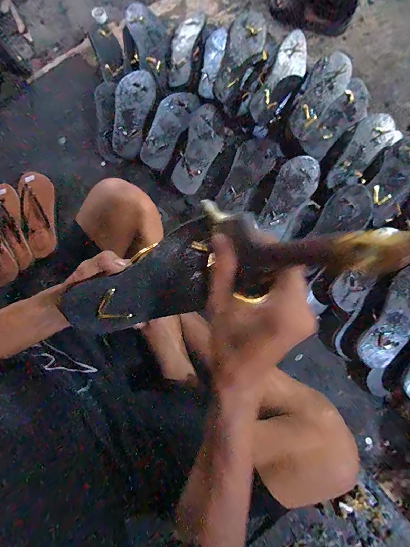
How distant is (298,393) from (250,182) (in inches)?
18.63

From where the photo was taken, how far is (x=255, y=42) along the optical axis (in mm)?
686

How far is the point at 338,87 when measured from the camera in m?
0.658

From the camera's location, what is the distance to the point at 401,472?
0.526 m

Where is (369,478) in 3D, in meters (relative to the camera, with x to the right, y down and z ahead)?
(0.311, 0.389, 0.519)

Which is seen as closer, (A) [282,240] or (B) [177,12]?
(A) [282,240]

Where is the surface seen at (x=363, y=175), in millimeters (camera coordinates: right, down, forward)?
(377, -233, 653)

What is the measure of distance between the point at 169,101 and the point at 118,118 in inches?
5.40

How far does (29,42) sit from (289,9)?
0.825m

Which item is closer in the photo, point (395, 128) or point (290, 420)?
point (290, 420)

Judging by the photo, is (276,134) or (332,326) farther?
(276,134)

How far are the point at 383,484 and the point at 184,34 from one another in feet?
3.769

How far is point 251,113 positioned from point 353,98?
0.251 meters

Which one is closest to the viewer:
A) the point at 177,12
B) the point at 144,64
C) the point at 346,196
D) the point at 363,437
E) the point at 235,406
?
the point at 235,406

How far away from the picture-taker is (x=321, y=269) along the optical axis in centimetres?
59.6

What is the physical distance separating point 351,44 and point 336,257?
734 millimetres

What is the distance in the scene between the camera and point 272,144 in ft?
2.159

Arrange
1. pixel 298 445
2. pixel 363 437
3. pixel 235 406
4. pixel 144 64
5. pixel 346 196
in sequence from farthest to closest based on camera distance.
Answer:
1. pixel 144 64
2. pixel 346 196
3. pixel 363 437
4. pixel 235 406
5. pixel 298 445

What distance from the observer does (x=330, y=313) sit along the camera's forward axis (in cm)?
58.9

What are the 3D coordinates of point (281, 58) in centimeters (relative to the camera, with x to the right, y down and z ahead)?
(18.6, -52.1, 66.4)

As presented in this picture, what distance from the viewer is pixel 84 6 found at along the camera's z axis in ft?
3.114

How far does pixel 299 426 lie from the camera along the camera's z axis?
0.400 meters

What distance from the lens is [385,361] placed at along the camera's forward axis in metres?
0.537
